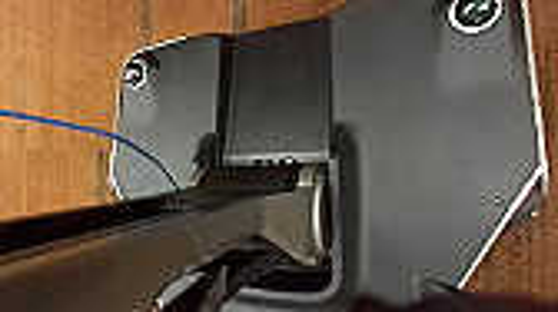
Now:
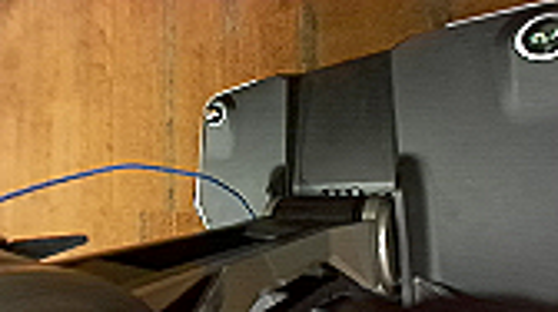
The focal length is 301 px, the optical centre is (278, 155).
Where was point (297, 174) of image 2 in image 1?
[228, 143]
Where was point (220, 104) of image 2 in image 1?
[142, 62]
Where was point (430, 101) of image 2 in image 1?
[368, 68]
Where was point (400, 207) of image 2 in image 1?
[334, 177]
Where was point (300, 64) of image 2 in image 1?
[237, 29]
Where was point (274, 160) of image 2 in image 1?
[202, 128]
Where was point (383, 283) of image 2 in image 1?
[315, 254]
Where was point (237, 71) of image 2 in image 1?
[166, 31]
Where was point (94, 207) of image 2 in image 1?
out of view
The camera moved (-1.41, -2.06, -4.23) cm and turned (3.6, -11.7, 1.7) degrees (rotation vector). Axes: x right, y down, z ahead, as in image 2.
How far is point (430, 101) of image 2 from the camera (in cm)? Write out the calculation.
In image 1: (368, 68)
Lens distortion: small
Corrected for the turn = (368, 68) rotated by (-3.6, 11.7, -1.7) degrees = (435, 78)
Shift in y = 78 - 101 = -23 px
Pixels from centre = 78 - 155 = -77 px
Depth = (focal length × move down - pixels from centre × move ahead) / shift = (301 × (-2.06) - (-77) × (-4.23)) / (-23) = (-620.06 - 325.71) / (-23) = -945.77 / (-23) = 41.1 cm
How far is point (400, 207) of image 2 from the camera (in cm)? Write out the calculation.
In image 1: (334, 177)
Lens distortion: small
Corrected for the turn = (334, 177) rotated by (-3.6, 11.7, -1.7) degrees = (403, 195)
Shift in y = 195 - 207 = -12 px
Pixels from centre = 195 - 155 = 40 px
Depth = (focal length × move down - pixels from centre × move ahead) / shift = (301 × (-2.06) - 40 × (-4.23)) / (-12) = (-620.06 - (-169.2)) / (-12) = -450.86 / (-12) = 37.6 cm
